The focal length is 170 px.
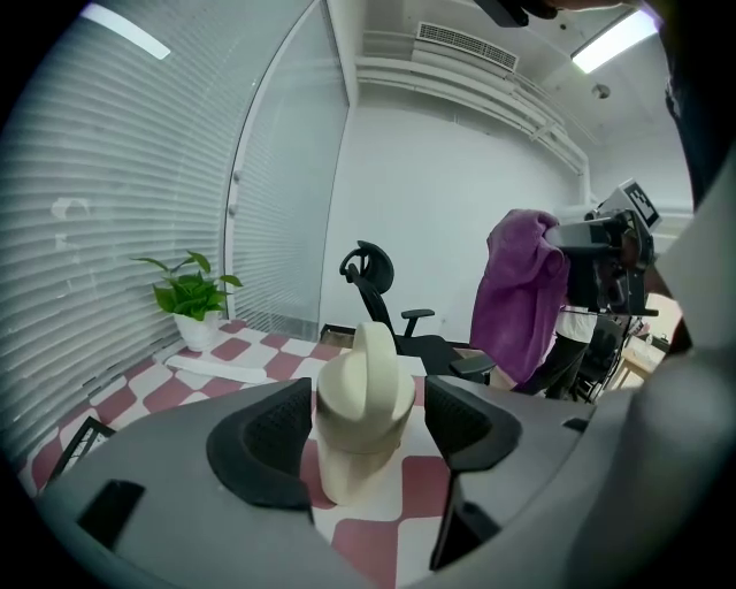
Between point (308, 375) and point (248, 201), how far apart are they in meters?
0.606

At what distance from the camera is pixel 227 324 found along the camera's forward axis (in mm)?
411

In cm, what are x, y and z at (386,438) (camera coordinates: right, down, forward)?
(0.8, 7.0, 6.8)

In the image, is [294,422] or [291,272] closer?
[294,422]

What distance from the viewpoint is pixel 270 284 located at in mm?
754

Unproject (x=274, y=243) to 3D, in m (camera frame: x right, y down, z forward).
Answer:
(-0.438, -0.229, 0.728)

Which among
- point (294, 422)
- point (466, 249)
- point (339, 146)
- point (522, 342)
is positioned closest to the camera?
point (294, 422)

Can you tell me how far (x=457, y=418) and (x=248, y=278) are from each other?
739mm

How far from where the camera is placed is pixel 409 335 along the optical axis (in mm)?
1172

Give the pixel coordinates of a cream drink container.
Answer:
(363,403)

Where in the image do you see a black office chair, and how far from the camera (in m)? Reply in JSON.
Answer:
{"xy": [374, 301], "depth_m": 0.504}

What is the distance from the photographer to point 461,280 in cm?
165.5

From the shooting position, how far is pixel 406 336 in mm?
1168

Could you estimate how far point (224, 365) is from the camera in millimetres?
271

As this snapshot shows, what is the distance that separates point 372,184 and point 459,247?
1039 millimetres

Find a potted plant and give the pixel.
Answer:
(191,301)

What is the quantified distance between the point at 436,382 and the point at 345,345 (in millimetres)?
1752

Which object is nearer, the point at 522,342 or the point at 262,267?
the point at 522,342

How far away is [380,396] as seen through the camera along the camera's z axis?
2.39 inches

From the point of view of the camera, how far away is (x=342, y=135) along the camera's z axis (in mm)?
1286

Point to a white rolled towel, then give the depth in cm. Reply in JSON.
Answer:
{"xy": [219, 367], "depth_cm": 26.0}
